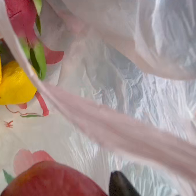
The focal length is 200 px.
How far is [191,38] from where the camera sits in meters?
0.100

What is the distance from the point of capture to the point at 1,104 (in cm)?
21.9

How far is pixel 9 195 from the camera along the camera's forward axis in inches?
3.11

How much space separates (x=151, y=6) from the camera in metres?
0.094

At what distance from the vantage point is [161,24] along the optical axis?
99 mm

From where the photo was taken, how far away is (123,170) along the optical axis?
0.230 m
